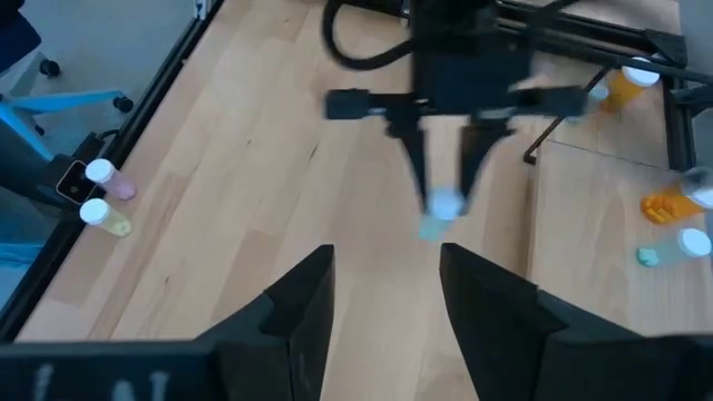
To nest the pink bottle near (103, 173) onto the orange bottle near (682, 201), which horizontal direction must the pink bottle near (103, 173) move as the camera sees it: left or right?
Right
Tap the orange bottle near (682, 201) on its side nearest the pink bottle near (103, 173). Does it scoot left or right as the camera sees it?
Right
